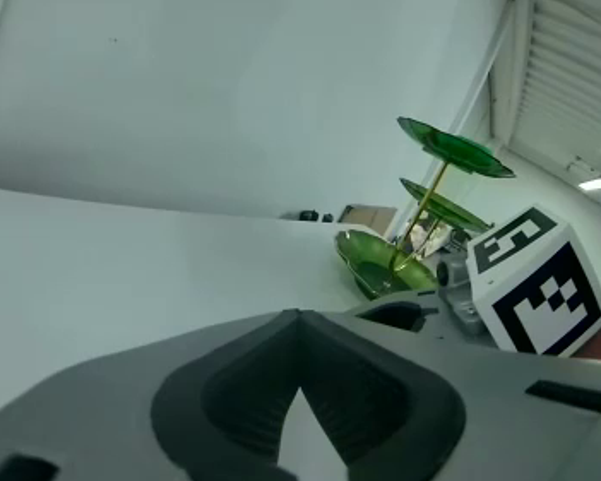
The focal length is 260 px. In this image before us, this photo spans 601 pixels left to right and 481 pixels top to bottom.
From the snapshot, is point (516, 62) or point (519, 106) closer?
point (516, 62)

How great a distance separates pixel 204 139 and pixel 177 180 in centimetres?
10.1

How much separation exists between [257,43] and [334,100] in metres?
0.289

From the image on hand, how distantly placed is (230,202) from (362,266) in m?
0.342

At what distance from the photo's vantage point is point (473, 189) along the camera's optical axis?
444.6 centimetres

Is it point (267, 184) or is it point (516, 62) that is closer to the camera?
point (267, 184)

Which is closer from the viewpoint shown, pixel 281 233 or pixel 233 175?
pixel 281 233

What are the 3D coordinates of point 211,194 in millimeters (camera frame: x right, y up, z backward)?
(-202, 101, -560)

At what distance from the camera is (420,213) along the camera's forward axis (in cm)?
34.7

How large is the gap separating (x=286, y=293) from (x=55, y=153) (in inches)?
16.29

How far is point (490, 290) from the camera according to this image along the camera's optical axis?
110 mm

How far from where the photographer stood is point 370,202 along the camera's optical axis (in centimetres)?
121.3

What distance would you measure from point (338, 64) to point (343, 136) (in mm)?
234

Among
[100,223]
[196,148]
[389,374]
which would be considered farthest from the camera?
[196,148]

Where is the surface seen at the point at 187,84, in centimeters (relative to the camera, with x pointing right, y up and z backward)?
(-19.6, 26.0, -36.6)

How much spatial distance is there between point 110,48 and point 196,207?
360 millimetres

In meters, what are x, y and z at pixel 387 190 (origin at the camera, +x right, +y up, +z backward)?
(0.451, 0.245, -1.274)

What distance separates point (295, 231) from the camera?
517 mm

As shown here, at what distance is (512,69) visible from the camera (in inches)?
70.77

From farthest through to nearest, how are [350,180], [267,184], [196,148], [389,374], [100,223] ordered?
[350,180] → [267,184] → [196,148] → [100,223] → [389,374]

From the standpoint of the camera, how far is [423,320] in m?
0.169

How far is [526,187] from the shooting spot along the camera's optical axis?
402.3 cm

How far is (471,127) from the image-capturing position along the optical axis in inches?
96.65
